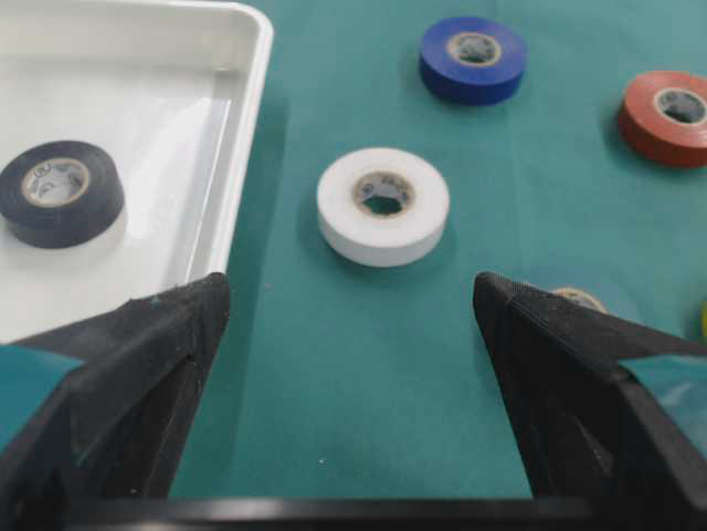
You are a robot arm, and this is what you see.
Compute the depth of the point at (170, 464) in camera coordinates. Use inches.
5.2
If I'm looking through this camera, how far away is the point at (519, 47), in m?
0.489
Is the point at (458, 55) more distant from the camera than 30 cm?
yes
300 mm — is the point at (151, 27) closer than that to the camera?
no
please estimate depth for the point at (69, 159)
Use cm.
40.6
